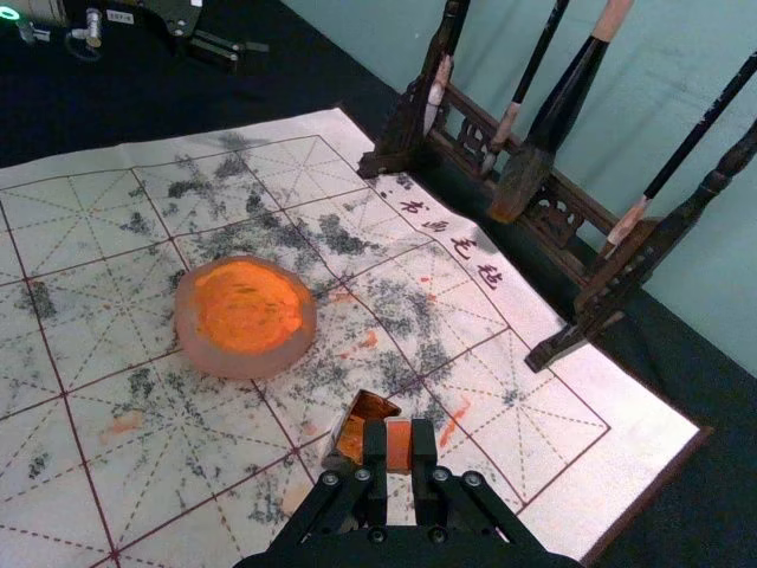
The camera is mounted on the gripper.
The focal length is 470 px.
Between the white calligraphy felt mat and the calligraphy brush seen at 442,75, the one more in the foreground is the white calligraphy felt mat.
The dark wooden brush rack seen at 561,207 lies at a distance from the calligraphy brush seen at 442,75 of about 6 inches.
